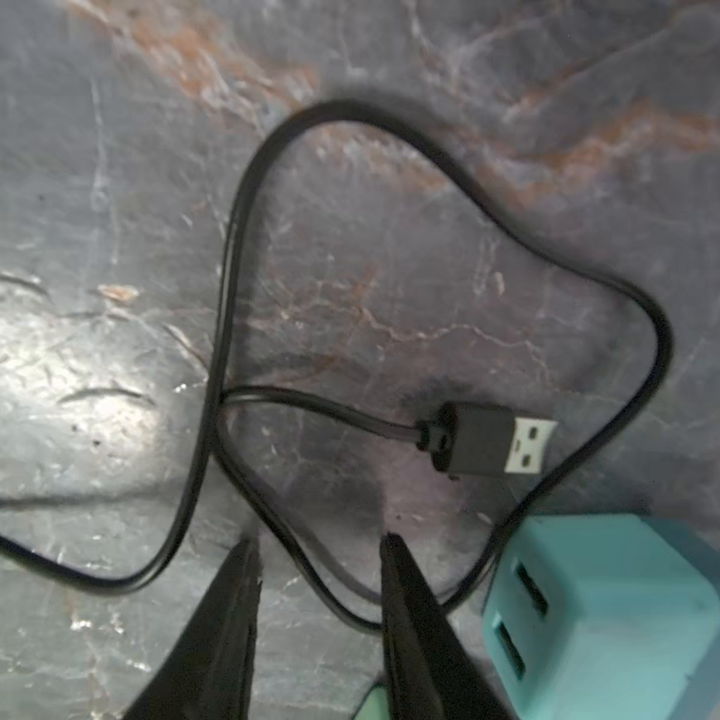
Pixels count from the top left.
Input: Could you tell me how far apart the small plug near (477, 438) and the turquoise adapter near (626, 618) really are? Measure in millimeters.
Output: 43 mm
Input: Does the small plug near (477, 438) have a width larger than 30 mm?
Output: no
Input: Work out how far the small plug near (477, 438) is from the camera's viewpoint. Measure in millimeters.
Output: 89 mm
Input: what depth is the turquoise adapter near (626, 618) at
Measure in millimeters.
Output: 82 mm
